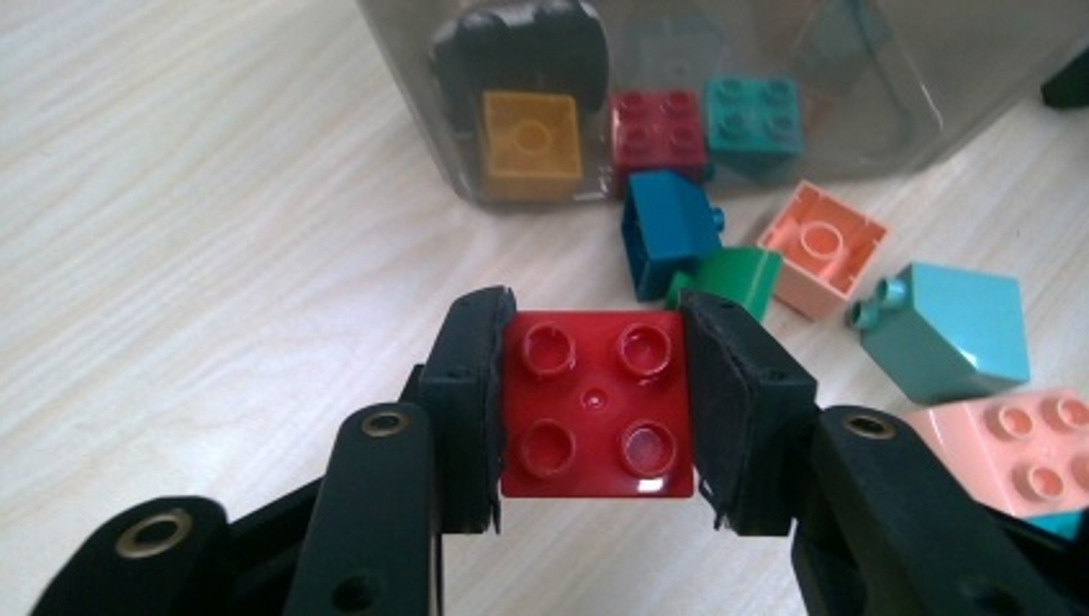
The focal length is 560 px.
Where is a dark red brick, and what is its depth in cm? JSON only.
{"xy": [658, 124], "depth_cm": 16.4}
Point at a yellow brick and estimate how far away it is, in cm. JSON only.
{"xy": [532, 132], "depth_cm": 16.4}
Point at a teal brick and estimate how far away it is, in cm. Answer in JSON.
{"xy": [753, 114], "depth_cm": 16.3}
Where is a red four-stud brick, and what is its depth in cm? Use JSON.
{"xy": [597, 399], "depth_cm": 9.7}
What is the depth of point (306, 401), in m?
0.186
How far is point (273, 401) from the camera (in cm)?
18.7
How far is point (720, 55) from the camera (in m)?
0.139
